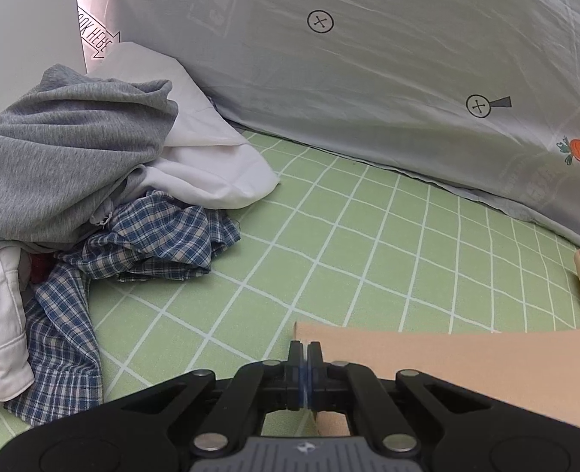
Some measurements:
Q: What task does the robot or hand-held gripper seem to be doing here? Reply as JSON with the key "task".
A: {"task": "handling or folding cloth"}
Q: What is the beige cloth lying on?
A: The beige cloth is lying on the green surface with white grid lines.
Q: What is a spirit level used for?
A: A spirit level is used to check whether a surface is perfectly horizontal or vertical.
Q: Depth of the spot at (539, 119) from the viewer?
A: 25.4cm
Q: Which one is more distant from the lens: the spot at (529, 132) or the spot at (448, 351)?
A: the spot at (529, 132)
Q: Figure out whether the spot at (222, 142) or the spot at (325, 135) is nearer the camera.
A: the spot at (222, 142)
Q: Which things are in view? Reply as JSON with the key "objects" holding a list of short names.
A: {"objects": ["black gripper", "grey cloth", "white cloth", "blue plaid cloth", "beige cloth", "green surface with white grid lines", "grey printed sheet"]}
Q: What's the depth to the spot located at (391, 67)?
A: 29.5cm
